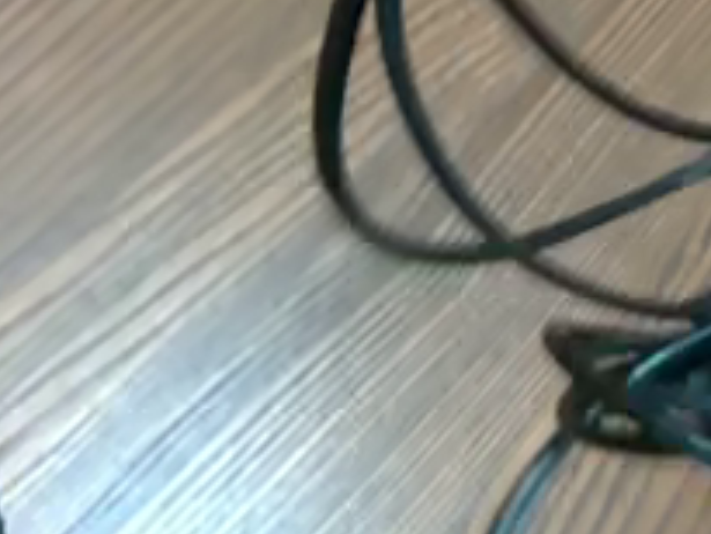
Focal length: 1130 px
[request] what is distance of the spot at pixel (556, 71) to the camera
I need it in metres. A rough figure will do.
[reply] roughly 0.45 metres
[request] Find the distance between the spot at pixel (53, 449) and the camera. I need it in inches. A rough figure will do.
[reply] roughly 15 inches
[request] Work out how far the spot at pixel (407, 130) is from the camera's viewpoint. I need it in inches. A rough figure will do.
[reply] roughly 17 inches
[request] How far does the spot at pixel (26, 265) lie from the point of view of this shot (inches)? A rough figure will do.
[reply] roughly 16 inches
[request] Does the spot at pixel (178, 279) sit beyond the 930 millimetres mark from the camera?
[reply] nope
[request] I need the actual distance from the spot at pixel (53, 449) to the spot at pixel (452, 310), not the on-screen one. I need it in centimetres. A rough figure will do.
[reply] roughly 13 centimetres
